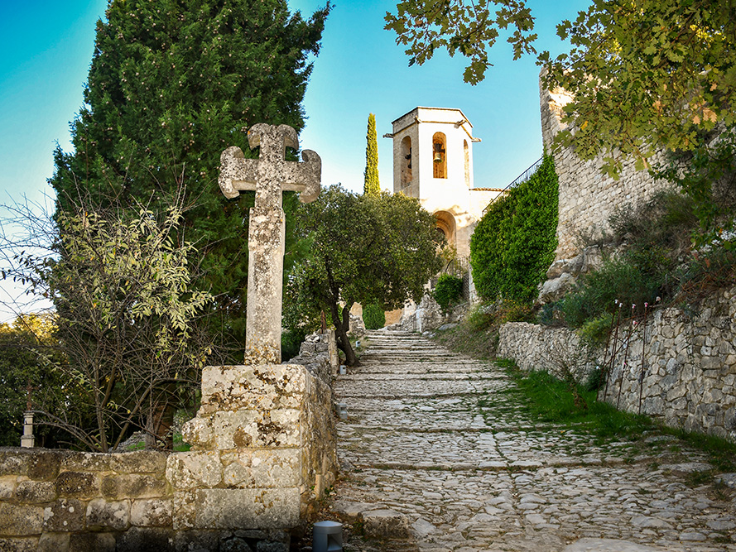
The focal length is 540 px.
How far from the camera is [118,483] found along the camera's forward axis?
3610 millimetres

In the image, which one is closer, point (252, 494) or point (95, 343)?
point (252, 494)

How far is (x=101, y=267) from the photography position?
466 cm

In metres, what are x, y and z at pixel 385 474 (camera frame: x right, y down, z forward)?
(0.19, 2.20, 6.00)

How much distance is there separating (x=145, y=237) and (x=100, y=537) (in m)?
3.05

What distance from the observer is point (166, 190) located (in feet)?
21.5

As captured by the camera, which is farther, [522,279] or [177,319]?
[522,279]

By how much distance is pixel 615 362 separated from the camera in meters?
8.77

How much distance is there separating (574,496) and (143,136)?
626 cm

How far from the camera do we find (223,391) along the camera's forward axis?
151 inches

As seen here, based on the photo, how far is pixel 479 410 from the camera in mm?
9987

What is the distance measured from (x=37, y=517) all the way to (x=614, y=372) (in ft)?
26.3

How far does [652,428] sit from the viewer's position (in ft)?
23.7

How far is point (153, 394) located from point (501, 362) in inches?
416

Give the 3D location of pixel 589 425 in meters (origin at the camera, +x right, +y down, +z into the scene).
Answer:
(3.33, 2.26, 8.10)

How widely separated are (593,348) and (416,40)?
7202 millimetres

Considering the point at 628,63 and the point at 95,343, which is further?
the point at 95,343

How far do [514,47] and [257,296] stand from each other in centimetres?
274

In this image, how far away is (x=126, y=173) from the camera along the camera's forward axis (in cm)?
634

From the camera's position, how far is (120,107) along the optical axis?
707 centimetres

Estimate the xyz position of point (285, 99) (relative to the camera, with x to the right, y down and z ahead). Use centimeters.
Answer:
(-119, -255, 788)

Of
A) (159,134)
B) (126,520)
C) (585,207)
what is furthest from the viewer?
(585,207)

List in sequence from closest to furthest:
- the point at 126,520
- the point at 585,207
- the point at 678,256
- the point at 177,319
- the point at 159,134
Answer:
1. the point at 126,520
2. the point at 177,319
3. the point at 159,134
4. the point at 678,256
5. the point at 585,207
